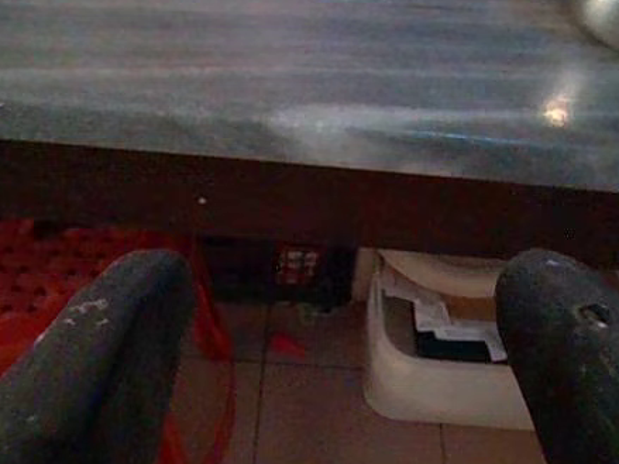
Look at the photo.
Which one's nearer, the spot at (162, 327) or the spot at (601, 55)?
the spot at (162, 327)
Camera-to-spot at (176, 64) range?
~0.194 meters
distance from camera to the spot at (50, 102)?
~0.184 meters
